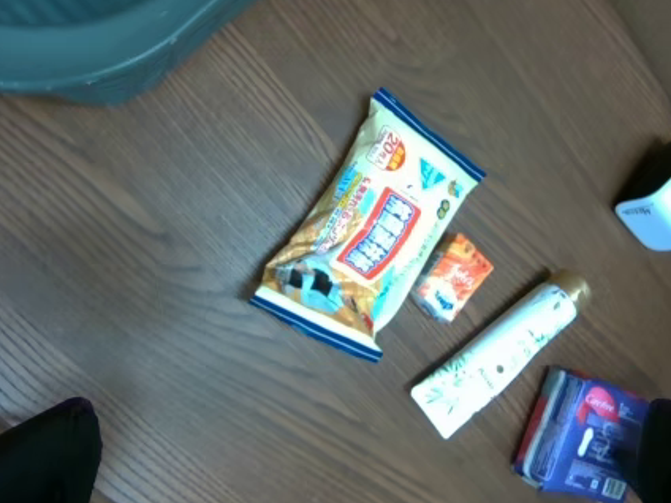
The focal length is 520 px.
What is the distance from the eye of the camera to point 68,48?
150 millimetres

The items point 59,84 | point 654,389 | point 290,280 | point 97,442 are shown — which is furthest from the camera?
point 654,389

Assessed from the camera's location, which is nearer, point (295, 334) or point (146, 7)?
point (146, 7)

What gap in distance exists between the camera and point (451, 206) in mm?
479

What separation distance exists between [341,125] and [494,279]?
0.228 meters

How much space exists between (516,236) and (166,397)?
0.380 metres

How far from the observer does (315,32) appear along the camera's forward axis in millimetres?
464

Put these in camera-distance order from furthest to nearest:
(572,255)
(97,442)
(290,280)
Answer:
(572,255)
(290,280)
(97,442)

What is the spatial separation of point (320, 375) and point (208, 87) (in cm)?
27.3

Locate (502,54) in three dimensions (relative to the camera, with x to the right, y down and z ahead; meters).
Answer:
(0.176, -0.208, 0.531)

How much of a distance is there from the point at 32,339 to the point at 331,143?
291 mm

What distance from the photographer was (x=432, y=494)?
1.723 feet

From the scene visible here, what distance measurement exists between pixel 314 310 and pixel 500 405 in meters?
0.252

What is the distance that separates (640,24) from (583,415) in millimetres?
450

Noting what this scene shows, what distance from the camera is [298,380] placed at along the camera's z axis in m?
0.473

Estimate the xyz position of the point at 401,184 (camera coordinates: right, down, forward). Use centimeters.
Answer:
(5.9, -6.0, 45.6)

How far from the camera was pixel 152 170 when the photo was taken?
425mm

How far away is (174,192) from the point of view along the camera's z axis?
0.431 metres

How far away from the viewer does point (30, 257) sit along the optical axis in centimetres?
40.0

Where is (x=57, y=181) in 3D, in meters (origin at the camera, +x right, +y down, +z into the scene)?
(-0.213, -0.054, 0.403)

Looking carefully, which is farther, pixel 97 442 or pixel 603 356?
pixel 603 356

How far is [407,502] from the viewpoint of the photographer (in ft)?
1.692

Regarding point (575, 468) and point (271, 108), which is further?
point (575, 468)
